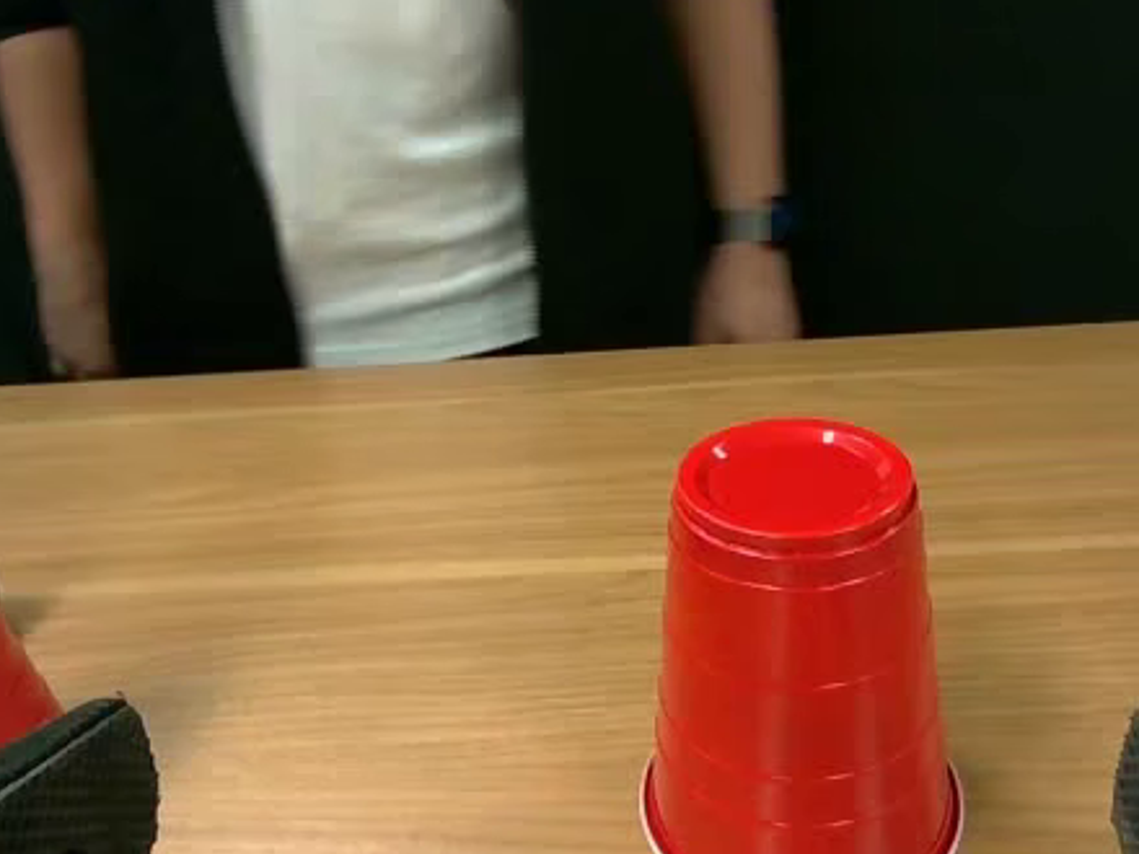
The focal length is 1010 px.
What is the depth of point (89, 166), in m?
0.71
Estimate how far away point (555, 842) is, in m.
0.30
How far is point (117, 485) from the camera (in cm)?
53.7
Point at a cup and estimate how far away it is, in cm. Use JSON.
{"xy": [798, 793], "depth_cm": 25.8}
